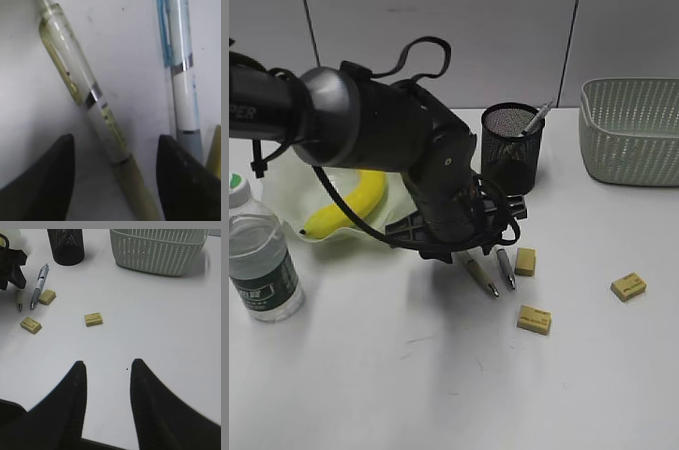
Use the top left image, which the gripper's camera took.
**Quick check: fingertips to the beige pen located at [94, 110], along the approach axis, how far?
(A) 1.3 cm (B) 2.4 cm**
(B)

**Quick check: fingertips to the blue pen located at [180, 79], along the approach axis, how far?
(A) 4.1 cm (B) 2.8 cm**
(A)

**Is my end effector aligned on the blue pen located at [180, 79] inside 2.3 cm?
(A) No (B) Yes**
(A)

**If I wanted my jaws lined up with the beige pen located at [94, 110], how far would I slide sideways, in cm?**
Left 1.1 cm.

